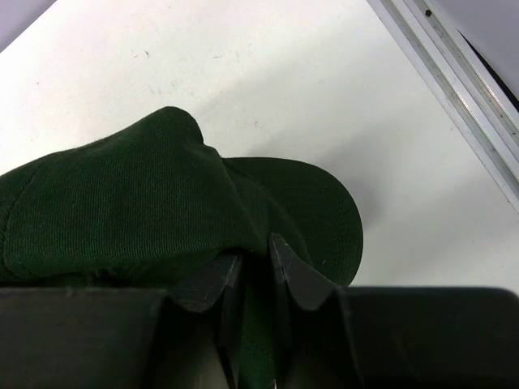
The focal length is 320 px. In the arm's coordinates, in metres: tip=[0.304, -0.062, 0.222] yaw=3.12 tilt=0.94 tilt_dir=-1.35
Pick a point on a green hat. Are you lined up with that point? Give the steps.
Green hat: pixel (132, 208)
Where the gripper would land if it went straight down: (315, 216)
Error right in the image ≈ -0.033 m
Error up in the image ≈ 0.012 m
Image right, in the arm's axes = (cos(yaw), sin(yaw)) = (cos(3.12), sin(3.12)) = (-1.000, 0.022)
Image up, in the arm's axes = (-sin(yaw), cos(yaw)) = (-0.022, -1.000)
Move = error right × image right + error up × image up = -0.033 × (-1.000, 0.022) + 0.012 × (-0.022, -1.000) = (0.033, -0.013) m
Target = tip + move = (0.304, -0.062) + (0.033, -0.013) = (0.337, -0.075) m
Length of the move = √(0.033² + (-0.013)²) = 0.035 m
Lined up (within 0.02 m)? 0.035 ≥ 0.02, so no
